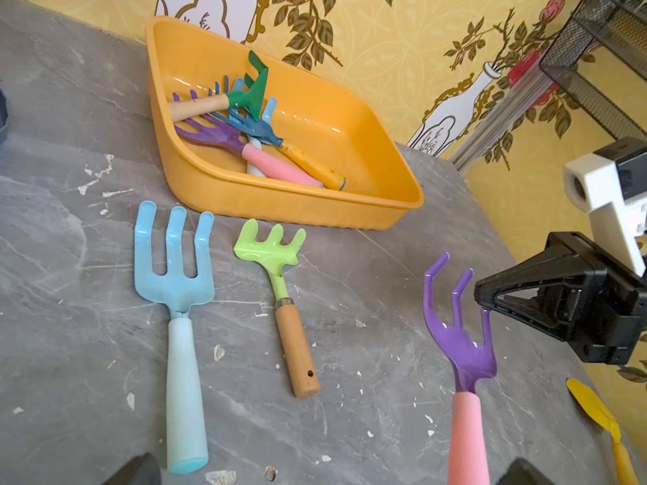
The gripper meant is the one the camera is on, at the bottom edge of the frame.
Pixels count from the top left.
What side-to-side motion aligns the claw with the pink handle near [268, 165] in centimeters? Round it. I'd say 6 cm left.
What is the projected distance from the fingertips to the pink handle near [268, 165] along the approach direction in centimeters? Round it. Close to 35 cm.
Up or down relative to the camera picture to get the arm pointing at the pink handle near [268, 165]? That's a move up.
